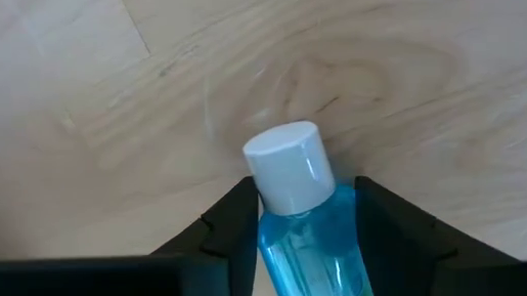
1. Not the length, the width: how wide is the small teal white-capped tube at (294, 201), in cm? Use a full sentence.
To fit around the small teal white-capped tube at (294, 201), the fingers should spread 2.2 centimeters.
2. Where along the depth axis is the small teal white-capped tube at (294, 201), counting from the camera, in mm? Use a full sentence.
The estimated depth of the small teal white-capped tube at (294, 201) from the camera is 96 millimeters.
